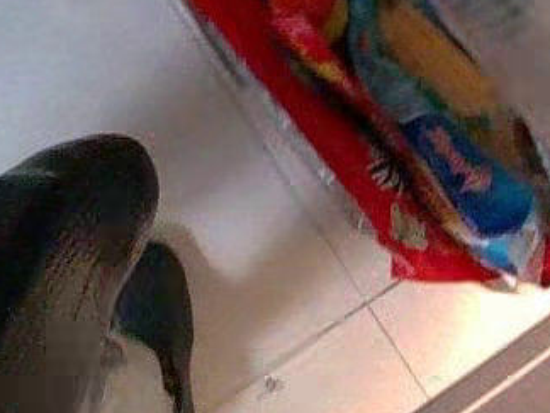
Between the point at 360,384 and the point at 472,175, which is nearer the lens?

the point at 472,175

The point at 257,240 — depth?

26.4 inches

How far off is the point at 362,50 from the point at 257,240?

13.0 inches

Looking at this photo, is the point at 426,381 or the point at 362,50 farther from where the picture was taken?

the point at 426,381

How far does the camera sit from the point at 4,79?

25.2 inches

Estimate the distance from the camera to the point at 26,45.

25.1 inches

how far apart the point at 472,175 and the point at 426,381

14.7 inches

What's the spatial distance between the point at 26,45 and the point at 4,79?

1.5 inches

